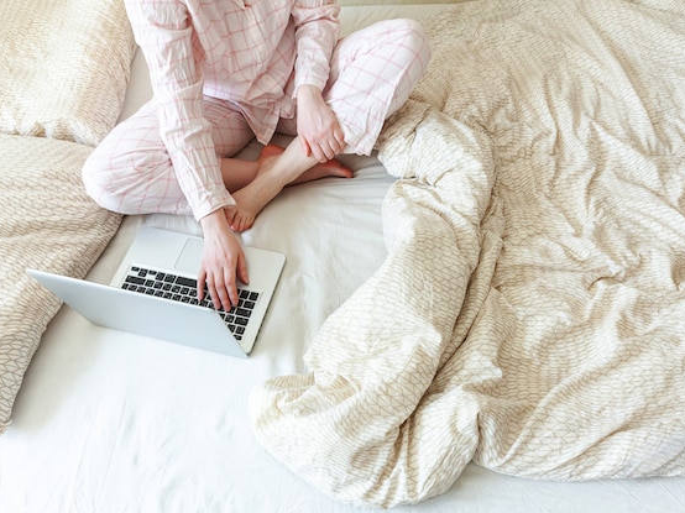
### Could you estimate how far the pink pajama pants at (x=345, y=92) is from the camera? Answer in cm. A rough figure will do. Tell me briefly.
From the lens, the pink pajama pants at (x=345, y=92) is about 148cm away.

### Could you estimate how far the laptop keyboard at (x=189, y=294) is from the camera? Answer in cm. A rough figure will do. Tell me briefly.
From the lens, the laptop keyboard at (x=189, y=294) is about 138cm away.

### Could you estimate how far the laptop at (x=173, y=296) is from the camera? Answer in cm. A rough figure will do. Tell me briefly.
From the lens, the laptop at (x=173, y=296) is about 138cm away.

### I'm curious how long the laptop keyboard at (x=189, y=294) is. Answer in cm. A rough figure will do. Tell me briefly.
The estimated length of the laptop keyboard at (x=189, y=294) is 25cm.

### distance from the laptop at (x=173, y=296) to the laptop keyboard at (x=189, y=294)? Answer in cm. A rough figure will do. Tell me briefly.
The straight-line distance between the laptop at (x=173, y=296) and the laptop keyboard at (x=189, y=294) is 3cm.

